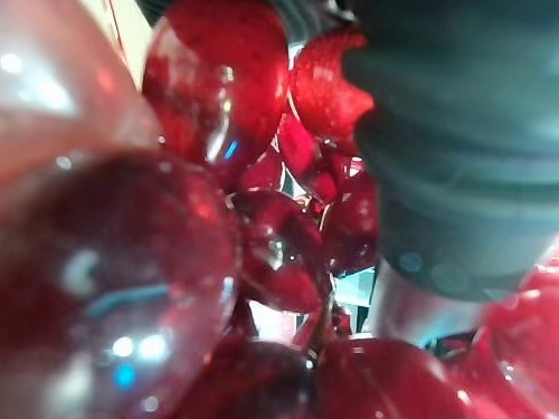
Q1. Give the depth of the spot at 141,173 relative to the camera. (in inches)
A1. About 2.6in

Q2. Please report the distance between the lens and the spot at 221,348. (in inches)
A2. About 2.7in

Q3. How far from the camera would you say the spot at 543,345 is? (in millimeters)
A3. About 63mm

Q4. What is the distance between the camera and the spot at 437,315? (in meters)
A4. About 0.076m

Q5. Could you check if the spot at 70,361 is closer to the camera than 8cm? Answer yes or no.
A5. Yes

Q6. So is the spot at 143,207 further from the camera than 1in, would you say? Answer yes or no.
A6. Yes

